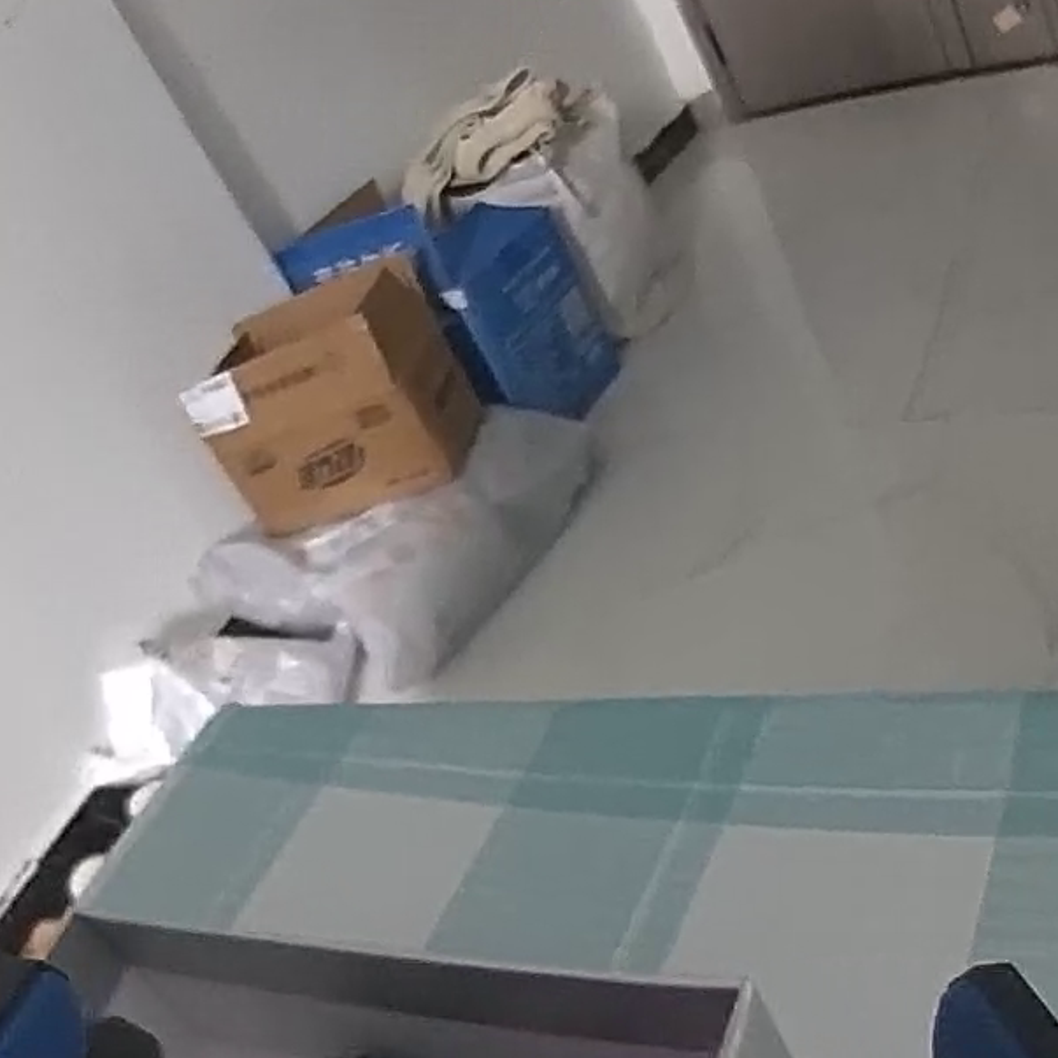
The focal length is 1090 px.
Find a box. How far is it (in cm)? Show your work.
Location: (334, 406)
Endpoints: (220, 463), (448, 349)
Span in the image = √((448 - 220)² + (463 - 349)²) = 255 px
True span ≈ 29.3 cm
Distance = focal length · true span / span in the image = 1090 · 29.3 / 255 = 125.2 cm
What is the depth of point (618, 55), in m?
2.09
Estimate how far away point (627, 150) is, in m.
2.12
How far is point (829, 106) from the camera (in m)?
2.15
